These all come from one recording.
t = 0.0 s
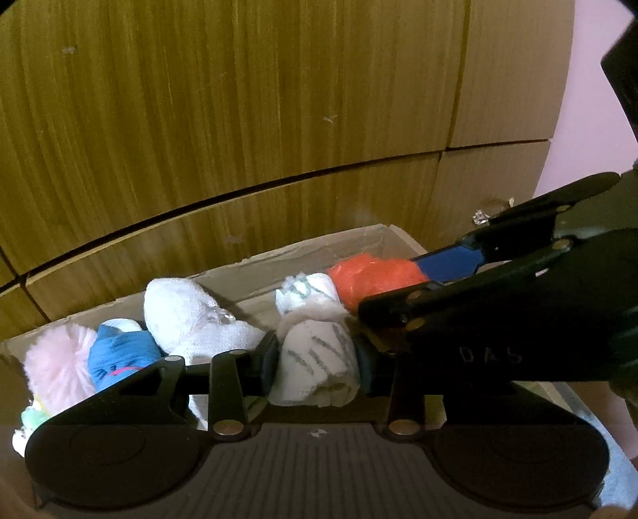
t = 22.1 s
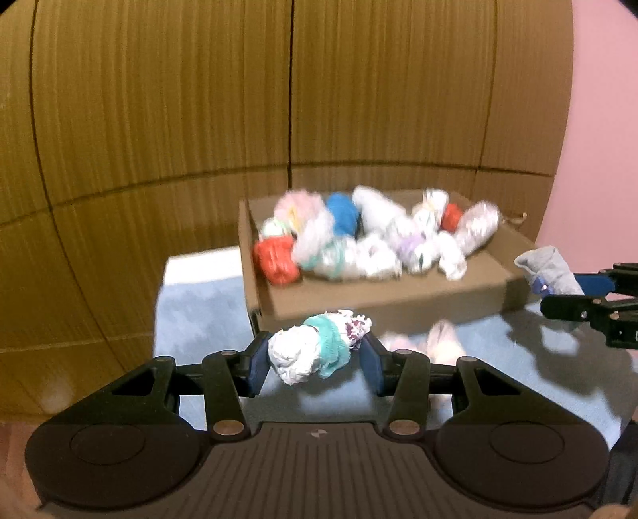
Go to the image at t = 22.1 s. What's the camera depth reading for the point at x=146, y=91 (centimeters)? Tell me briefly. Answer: Somewhere near 23.2 cm.
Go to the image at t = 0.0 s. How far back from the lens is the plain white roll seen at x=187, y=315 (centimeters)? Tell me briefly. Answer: Close to 13.8 cm.
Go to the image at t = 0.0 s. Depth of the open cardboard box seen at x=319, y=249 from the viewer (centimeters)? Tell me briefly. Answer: About 19.1 cm.
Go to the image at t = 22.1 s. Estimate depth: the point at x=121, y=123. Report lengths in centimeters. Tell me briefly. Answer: 24.1 cm, roughly.
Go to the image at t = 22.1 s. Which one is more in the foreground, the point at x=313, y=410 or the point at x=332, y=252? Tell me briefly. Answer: That's the point at x=313, y=410.
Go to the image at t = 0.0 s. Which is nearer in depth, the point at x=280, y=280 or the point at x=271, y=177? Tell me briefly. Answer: The point at x=271, y=177 is closer to the camera.
